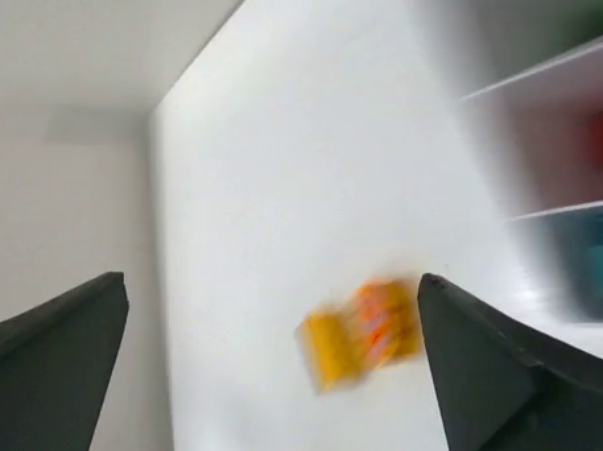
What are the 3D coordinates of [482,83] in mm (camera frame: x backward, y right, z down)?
(-216, 75, -59)

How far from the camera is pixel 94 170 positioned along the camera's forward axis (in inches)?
36.61

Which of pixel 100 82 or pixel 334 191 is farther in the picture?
pixel 100 82

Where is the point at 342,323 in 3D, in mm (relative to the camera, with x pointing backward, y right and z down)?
(-459, 36, 87)

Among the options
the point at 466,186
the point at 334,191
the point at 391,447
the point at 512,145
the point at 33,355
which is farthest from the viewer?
the point at 334,191

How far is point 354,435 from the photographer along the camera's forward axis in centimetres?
46.3

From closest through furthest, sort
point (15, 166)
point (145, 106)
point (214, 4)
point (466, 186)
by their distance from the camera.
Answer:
point (466, 186)
point (214, 4)
point (15, 166)
point (145, 106)

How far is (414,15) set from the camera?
399mm

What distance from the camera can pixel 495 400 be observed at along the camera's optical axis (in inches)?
3.71

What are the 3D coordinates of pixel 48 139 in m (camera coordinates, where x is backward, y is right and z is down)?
(-0.899, -0.448, -0.153)

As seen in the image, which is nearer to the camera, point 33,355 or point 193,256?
point 33,355

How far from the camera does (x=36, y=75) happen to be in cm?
78.0

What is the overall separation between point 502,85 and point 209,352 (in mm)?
636

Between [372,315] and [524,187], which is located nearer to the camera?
[524,187]

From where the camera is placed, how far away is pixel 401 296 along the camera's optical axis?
0.404m

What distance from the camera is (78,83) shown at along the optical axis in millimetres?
826

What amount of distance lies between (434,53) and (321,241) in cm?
20.6

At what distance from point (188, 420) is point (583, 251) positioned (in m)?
0.742

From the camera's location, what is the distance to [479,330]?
102mm

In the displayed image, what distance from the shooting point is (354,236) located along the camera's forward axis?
46.4cm

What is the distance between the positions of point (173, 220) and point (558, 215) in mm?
757

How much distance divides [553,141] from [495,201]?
0.106m

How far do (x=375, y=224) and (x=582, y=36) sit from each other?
0.223 meters
